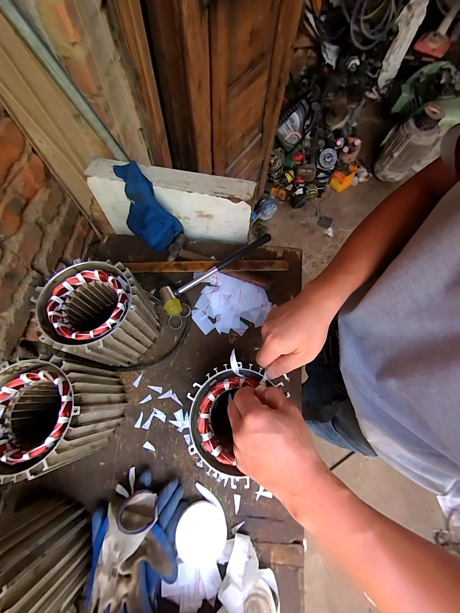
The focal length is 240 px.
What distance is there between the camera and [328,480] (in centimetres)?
21.7

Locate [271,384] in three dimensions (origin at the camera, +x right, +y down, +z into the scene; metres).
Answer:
(0.057, 0.108, 0.330)

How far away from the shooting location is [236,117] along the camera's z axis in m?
0.722

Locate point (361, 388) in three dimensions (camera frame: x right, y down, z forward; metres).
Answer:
(0.170, 0.106, 0.307)

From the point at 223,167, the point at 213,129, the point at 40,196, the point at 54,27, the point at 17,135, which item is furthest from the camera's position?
the point at 223,167

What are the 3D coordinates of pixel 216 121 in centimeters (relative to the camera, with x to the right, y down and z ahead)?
(-3.8, -51.3, 65.7)

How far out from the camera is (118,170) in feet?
1.504

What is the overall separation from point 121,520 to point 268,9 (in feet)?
3.305

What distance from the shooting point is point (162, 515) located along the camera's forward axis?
360 millimetres

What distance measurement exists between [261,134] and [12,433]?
42.52 inches

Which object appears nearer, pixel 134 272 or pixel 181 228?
pixel 134 272

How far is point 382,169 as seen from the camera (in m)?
1.225

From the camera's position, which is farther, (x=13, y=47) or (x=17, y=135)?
(x=17, y=135)

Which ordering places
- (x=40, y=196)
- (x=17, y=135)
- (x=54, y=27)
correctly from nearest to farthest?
(x=54, y=27)
(x=17, y=135)
(x=40, y=196)

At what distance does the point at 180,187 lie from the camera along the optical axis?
46.6cm

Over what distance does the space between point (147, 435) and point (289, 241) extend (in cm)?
118.9

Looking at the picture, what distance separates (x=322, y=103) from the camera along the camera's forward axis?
1.118 meters

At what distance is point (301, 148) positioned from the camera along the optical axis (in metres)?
1.188

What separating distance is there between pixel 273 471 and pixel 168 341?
0.308 metres

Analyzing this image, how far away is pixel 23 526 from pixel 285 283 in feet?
1.797

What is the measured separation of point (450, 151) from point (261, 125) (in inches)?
31.42

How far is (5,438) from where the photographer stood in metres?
0.298

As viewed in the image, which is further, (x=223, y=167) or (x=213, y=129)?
(x=223, y=167)
